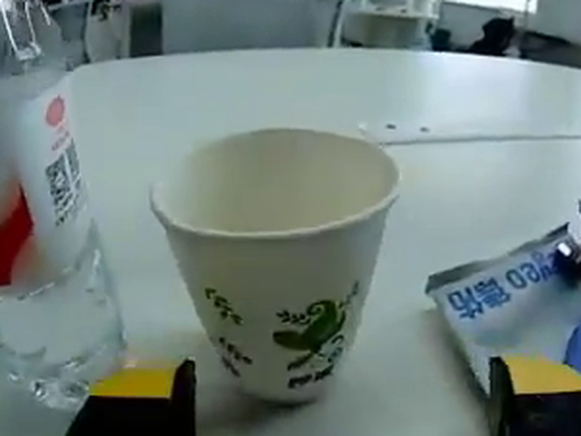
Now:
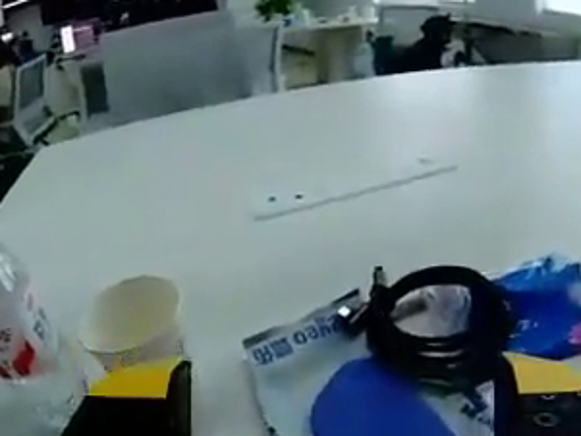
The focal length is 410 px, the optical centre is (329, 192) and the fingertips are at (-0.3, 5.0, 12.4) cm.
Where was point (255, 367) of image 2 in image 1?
[456, 320]
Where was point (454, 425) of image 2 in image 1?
out of view
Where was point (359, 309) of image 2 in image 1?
out of view
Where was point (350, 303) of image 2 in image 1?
[565, 241]
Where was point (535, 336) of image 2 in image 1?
out of view
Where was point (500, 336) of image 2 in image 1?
out of view
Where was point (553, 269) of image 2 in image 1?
out of view
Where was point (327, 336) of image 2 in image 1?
[549, 280]
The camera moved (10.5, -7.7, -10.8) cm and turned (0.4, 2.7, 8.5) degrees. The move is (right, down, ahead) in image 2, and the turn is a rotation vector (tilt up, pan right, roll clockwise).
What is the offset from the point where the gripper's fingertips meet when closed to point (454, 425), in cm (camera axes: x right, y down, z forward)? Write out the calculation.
Match in image 1: out of view, so can't triangulate
Depth ~ 22.0 cm
Right of the camera ~ 7.9 cm
Down from the camera ~ 14.8 cm
From the fingertips = (right, down, depth) - fingertips = (7.9, 14.8, 22.0) - (-0.3, 5.0, 12.4) = (8.2, 9.8, 9.6) cm
Between the fingers? no
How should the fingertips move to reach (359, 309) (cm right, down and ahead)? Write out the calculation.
Match in image 1: out of view, so can't triangulate
Depth ~ 29.9 cm
Right of the camera ~ 2.3 cm
Down from the camera ~ 8.8 cm
From the fingertips = (right, down, depth) - fingertips = (2.3, 8.8, 29.9) - (-0.3, 5.0, 12.4) = (2.6, 3.8, 17.5) cm
Between the fingers? no
